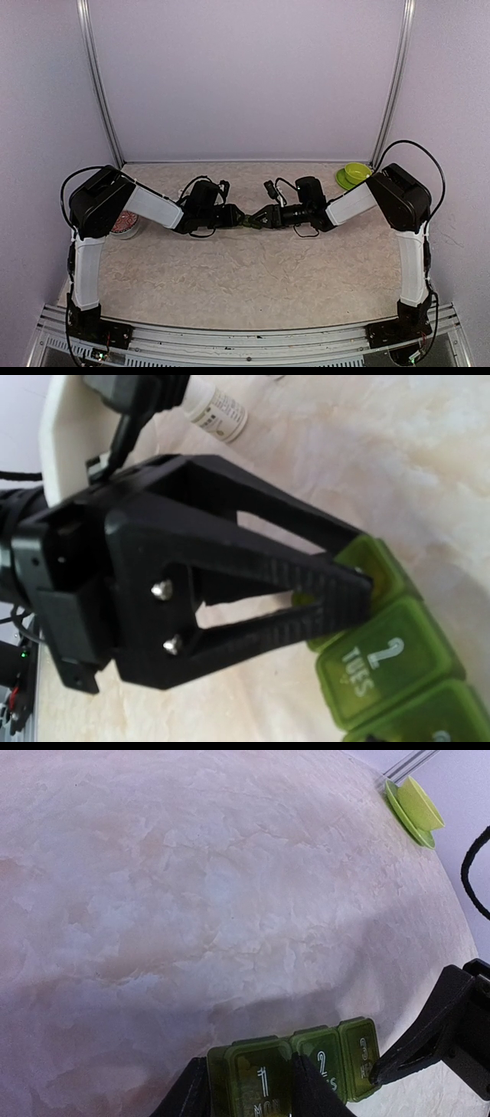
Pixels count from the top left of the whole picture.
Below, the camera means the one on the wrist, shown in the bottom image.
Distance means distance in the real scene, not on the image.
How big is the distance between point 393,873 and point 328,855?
0.12 m

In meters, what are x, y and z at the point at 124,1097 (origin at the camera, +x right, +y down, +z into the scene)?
(-0.046, 0.062, 0.082)

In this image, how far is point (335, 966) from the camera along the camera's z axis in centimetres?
16.2

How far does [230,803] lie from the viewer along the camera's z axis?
168 mm

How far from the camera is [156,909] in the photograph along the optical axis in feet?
0.38

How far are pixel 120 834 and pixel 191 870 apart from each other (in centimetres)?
4.2

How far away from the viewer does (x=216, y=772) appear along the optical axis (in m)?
0.17

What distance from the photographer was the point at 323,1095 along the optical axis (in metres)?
0.06

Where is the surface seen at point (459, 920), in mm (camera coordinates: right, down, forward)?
(388, -24, 384)

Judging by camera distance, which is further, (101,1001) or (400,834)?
(400,834)

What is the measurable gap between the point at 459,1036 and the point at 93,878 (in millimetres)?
212

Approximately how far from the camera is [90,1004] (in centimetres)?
8.9

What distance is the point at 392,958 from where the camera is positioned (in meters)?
0.20

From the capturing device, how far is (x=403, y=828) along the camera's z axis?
0.36 meters

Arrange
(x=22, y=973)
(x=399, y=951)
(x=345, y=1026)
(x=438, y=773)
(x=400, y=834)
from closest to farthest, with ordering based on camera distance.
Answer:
(x=22, y=973)
(x=345, y=1026)
(x=399, y=951)
(x=400, y=834)
(x=438, y=773)

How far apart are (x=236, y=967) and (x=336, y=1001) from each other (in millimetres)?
69

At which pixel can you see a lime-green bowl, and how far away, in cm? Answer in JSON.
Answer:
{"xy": [418, 808], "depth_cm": 34.9}

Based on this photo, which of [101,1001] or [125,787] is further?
[125,787]
